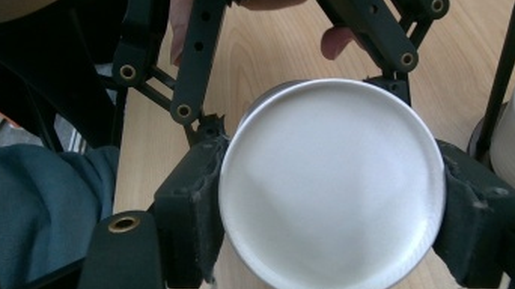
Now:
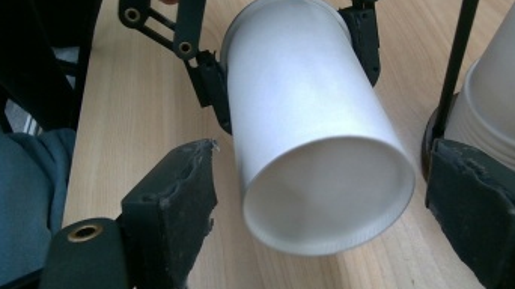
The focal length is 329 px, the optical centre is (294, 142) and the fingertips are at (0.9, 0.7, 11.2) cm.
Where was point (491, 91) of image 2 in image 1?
out of view
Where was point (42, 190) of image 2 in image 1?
[91, 209]
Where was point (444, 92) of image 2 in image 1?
[491, 107]
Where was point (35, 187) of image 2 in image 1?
[85, 207]
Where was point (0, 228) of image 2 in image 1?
[56, 249]
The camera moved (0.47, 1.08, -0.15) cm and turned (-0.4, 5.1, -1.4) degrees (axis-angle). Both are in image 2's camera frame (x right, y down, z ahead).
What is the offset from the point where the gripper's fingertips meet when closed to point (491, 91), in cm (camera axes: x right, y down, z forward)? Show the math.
In image 1: out of view, so can't triangulate
Estimated depth ≈ 15.3 cm
Right of the camera = (x - centre x) * depth / focal length = (491 - 294) * 15.3 / 329 = 9.2 cm
Down from the camera = (y - centre y) * depth / focal length = (91 - 142) * 15.3 / 329 = -2.4 cm
From the fingertips = (right, down, depth) - fingertips = (9.2, -2.4, 15.3) - (0.9, 0.7, 11.2) = (8.3, -3.1, 4.1) cm
Between the fingers? no
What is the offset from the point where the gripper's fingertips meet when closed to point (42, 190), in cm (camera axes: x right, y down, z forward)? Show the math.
In image 1: (91, 209)
Lens distortion: small
Without the rotation = (91, 209) rotated by (0.4, -5.1, 1.4) degrees = (47, 205)
Shift in y = 205 - 190 = 15 px
Pixels from centre = 205 - 142 = 63 px
Depth = (focal length * move down - pixels from centre * move ahead) / shift = (329 * 1.08 - 63 * (-0.15)) / 15 = (355.32 - (-9.45)) / 15 = 364.77 / 15 = 24.3 cm
Right of the camera ≈ -18.8 cm
Down from the camera ≈ 3.6 cm
From the fingertips = (right, down, depth) - fingertips = (-18.8, 3.6, 24.3) - (0.9, 0.7, 11.2) = (-19.7, 2.9, 13.1) cm
Between the fingers? no
